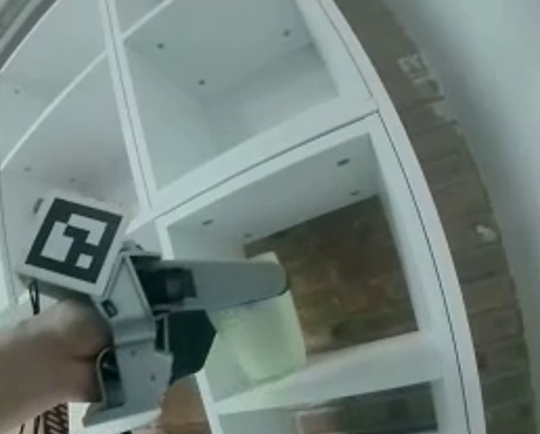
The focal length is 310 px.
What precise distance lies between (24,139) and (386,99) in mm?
659

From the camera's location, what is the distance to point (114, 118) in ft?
2.111

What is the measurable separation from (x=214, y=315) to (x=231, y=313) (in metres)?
0.015

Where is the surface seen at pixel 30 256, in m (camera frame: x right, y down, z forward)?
(-0.150, 0.015, 0.170)

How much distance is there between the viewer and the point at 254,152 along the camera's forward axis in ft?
1.194

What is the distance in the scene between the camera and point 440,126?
1.979 feet

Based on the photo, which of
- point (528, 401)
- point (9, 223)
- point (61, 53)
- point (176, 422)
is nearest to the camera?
point (528, 401)

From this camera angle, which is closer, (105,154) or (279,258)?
(279,258)

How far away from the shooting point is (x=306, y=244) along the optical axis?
0.647 metres

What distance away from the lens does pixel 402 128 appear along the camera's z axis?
0.311 m

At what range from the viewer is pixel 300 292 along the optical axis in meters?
0.631

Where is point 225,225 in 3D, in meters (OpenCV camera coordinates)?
(-0.064, 0.011, 0.456)

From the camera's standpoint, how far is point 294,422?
1.879 feet

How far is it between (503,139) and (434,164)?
0.196 meters

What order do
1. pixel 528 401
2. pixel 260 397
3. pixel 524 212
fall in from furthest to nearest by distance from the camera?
pixel 528 401 → pixel 524 212 → pixel 260 397

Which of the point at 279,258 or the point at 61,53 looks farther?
the point at 61,53

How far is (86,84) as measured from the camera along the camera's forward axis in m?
0.535

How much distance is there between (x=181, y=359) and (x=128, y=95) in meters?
0.399

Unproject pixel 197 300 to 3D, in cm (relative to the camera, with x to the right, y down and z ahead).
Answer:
(-4.8, 5.4, 20.2)

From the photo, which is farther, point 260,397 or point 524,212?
point 524,212

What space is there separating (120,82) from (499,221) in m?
0.658

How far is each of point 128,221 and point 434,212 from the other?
256 mm

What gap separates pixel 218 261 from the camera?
214mm
